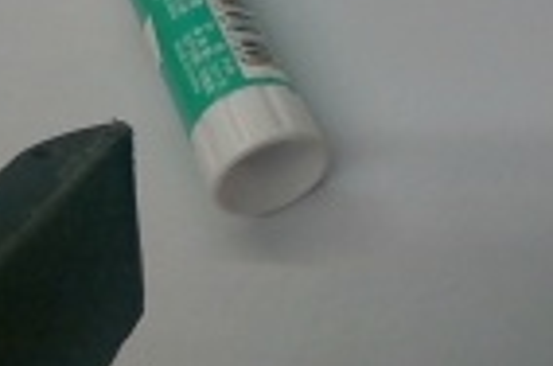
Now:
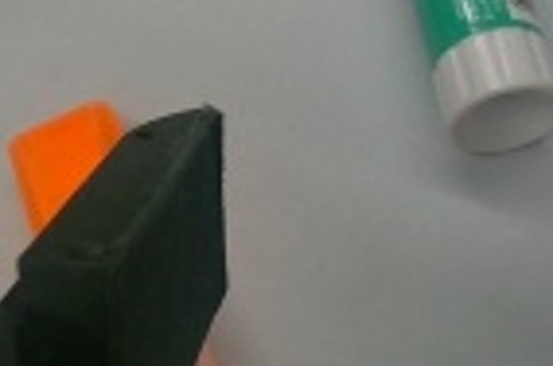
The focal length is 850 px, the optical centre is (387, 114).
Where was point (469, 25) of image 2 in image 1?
[208, 94]
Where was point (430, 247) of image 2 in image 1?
[234, 321]
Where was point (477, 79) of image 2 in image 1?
[221, 146]
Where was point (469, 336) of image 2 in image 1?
out of view
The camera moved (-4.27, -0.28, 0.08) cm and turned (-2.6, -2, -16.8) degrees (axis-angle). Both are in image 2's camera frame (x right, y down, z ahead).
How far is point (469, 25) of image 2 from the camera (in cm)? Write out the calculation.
Same point in image 1: (208, 94)
Lens distortion: small
Corrected for the turn = (208, 94) rotated by (2.6, 2, 16.8) degrees = (257, 10)
Shift in x = 257 − 469 = -212 px
Pixels from centre = 257 − 387 = -130 px
Depth = (focal length × move right − pixels from centre × move ahead) ÷ shift = (850 × (-4.27) − (-130) × 0.08) ÷ (-212) = (-3629.5 − (-10.4)) ÷ (-212) = -3619.1 ÷ (-212) = 17.1 cm
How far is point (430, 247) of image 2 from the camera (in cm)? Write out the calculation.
Same point in image 1: (234, 321)
Lens distortion: small
Corrected for the turn = (234, 321) rotated by (2.6, 2, 16.8) degrees = (218, 232)
Shift in x = 218 − 430 = -212 px
Pixels from centre = 218 − 387 = -169 px
Depth = (focal length × move right − pixels from centre × move ahead) ÷ shift = (850 × (-4.27) − (-169) × 0.08) ÷ (-212) = (-3629.5 − (-13.52)) ÷ (-212) = -3615.98 ÷ (-212) = 17.1 cm
